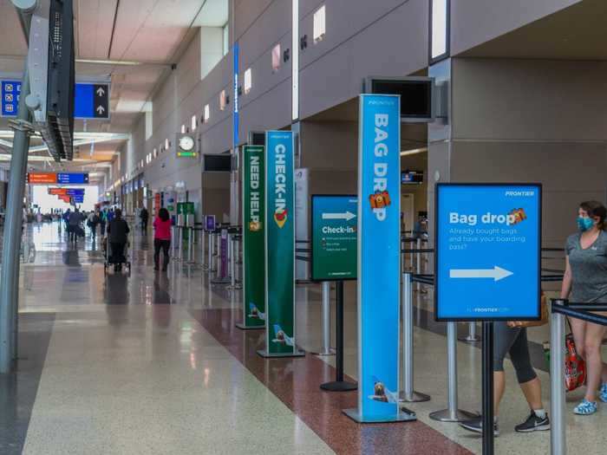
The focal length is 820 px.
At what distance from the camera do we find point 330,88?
16.2m

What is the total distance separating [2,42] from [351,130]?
1905 centimetres

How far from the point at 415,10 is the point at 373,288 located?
7.43m

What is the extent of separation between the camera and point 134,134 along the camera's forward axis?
6731 cm

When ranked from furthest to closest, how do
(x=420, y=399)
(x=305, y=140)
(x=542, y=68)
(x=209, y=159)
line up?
(x=209, y=159)
(x=305, y=140)
(x=542, y=68)
(x=420, y=399)

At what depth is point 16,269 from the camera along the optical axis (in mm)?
7715

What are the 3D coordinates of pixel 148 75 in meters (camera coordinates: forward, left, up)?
(44.19, 8.32, 8.16)

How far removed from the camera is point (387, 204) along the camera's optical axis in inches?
229

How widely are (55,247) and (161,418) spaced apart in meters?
28.1

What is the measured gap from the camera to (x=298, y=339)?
9.78 meters

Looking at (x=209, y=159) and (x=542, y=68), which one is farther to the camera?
(x=209, y=159)

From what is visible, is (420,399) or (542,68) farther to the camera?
(542,68)

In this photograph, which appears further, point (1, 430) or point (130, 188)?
point (130, 188)

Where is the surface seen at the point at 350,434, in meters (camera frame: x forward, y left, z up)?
(5.56, -0.32, -1.40)

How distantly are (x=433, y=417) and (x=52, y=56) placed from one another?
426 cm

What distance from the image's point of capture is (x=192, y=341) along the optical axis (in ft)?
30.8

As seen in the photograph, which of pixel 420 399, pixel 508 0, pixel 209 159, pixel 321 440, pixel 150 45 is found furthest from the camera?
pixel 150 45

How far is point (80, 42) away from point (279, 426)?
1209 inches

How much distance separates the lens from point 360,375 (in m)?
5.89

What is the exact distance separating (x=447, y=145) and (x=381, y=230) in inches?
226

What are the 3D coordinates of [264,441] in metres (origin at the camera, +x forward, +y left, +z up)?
(5.36, 0.26, -1.40)

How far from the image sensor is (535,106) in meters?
11.4

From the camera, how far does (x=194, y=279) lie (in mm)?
17906
